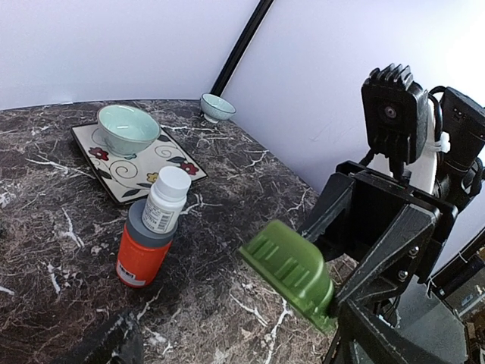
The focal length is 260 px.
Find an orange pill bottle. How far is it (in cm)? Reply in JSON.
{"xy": [144, 248], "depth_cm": 23.6}
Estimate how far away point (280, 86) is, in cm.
81.7
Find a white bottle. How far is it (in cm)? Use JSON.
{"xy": [167, 197], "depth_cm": 20.8}
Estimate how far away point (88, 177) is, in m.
0.37
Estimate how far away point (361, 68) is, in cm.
65.3
